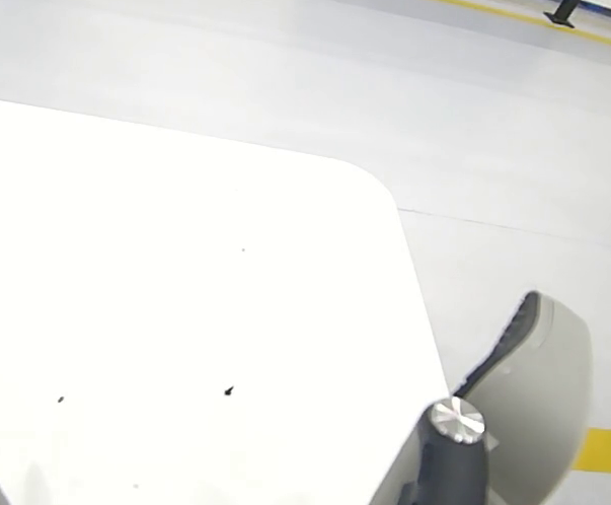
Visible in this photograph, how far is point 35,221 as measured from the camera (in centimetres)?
30.6

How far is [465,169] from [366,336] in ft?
5.030

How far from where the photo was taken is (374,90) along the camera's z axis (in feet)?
6.332

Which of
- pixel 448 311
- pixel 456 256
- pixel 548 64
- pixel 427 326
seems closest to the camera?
pixel 427 326

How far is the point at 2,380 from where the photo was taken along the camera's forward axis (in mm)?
230

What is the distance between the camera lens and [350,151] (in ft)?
5.328

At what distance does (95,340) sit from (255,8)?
2163mm

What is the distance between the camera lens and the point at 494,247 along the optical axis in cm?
152.6

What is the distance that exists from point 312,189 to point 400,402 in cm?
19.1

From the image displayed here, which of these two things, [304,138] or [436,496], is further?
[304,138]

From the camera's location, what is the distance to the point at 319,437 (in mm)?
270

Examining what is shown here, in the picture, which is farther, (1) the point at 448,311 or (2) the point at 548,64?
(2) the point at 548,64

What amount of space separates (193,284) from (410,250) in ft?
3.772

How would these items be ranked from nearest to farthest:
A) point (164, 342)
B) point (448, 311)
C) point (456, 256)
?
point (164, 342) < point (448, 311) < point (456, 256)

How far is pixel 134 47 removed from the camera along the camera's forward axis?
167.0cm

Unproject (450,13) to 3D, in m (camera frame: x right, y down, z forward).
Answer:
(0.719, -1.215, 2.667)

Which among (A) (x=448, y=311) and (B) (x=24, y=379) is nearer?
(B) (x=24, y=379)

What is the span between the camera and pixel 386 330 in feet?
1.113

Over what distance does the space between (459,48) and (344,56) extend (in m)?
0.673

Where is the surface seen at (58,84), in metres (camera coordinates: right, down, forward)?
(-0.776, -0.530, 1.421)

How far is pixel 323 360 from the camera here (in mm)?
306

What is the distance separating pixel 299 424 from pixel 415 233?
1.235 metres

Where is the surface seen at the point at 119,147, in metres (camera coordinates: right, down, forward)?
(-0.154, -0.086, 0.380)
